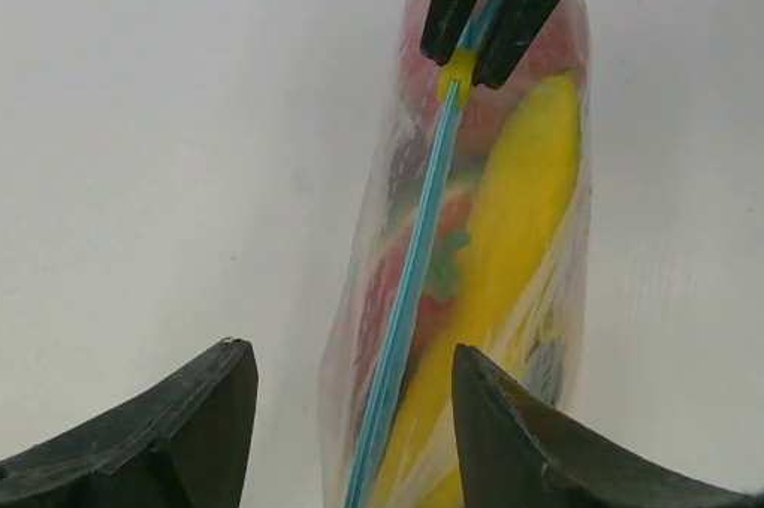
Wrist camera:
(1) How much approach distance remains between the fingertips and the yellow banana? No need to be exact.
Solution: 6 cm
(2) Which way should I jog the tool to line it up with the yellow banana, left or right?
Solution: right
